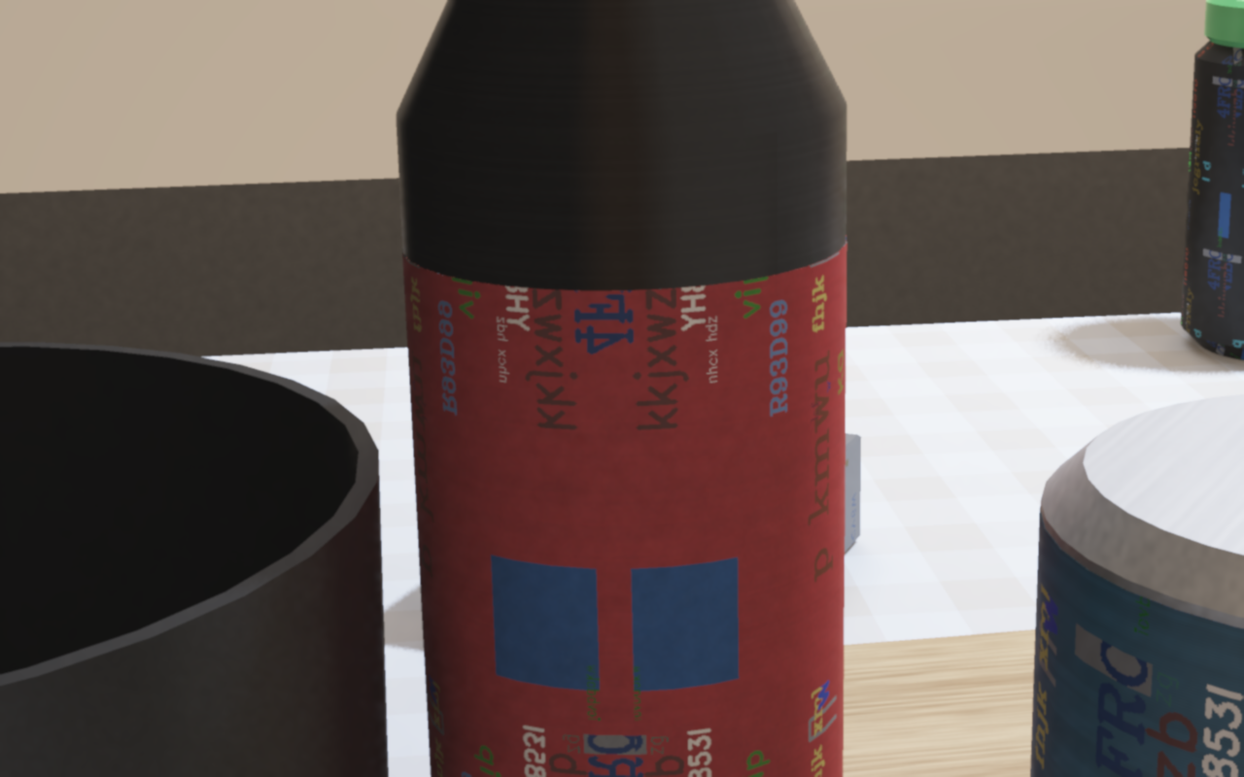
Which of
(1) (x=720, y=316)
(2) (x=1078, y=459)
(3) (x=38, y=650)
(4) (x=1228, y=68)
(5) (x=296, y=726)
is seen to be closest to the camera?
(2) (x=1078, y=459)

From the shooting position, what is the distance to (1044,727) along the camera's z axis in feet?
0.676

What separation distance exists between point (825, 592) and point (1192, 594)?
0.135 metres

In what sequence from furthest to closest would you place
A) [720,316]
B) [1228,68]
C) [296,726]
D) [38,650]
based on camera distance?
1. [1228,68]
2. [38,650]
3. [720,316]
4. [296,726]

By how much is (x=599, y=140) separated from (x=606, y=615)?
0.068m

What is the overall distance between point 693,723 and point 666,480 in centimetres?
3.8

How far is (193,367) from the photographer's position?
358mm

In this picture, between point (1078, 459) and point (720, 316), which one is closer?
point (1078, 459)

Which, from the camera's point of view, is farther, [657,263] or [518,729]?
[518,729]

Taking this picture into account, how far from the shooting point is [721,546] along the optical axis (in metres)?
0.298

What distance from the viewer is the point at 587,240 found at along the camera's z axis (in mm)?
283

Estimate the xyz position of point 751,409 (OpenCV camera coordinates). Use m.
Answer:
(0.018, 0.003, 0.294)

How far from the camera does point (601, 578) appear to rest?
0.296 metres

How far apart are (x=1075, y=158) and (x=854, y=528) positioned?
446.9cm

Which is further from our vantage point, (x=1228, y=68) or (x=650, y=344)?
(x=1228, y=68)

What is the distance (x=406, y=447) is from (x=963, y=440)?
16.6cm

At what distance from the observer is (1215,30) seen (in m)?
0.678

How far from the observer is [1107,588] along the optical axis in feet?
0.622

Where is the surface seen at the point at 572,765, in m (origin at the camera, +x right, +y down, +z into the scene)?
(-0.007, 0.055, 0.306)

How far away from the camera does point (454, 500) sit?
12.02 inches

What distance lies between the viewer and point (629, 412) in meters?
0.289

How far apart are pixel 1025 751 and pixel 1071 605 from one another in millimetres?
231

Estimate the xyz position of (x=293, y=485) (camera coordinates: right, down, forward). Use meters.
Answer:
(-0.054, 0.016, 0.345)
